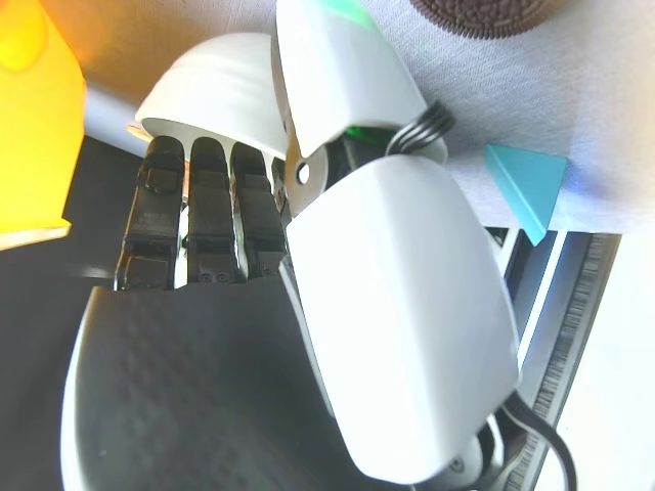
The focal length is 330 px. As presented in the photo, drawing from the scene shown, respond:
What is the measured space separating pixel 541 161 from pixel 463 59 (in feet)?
0.252

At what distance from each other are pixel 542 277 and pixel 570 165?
377 millimetres

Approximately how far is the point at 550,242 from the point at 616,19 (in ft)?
1.564

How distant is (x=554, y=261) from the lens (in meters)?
0.467

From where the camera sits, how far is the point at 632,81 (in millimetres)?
98

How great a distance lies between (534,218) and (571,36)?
8.5 cm

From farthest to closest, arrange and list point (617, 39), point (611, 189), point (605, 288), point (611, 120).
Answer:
point (605, 288)
point (611, 189)
point (611, 120)
point (617, 39)

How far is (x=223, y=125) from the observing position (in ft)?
0.347

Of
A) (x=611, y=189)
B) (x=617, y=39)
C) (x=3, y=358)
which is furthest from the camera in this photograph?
(x=3, y=358)

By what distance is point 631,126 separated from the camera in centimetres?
11.7

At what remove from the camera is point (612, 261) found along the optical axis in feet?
1.311

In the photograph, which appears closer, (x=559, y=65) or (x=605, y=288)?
(x=559, y=65)

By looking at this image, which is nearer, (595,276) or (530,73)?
(530,73)

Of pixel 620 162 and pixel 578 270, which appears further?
pixel 578 270

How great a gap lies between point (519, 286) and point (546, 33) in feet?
1.597

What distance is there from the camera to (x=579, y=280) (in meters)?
0.425

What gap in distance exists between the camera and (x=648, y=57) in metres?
0.088

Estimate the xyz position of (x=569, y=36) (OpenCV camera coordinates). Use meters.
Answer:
(0.071, -0.067, 0.090)

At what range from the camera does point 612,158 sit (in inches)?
5.58

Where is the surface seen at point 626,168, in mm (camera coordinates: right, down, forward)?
(141, -45, 146)

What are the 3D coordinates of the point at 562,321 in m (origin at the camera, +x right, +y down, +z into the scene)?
(0.319, 0.080, 0.434)

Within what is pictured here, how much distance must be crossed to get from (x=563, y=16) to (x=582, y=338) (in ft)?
1.480

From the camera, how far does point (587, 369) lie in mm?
402
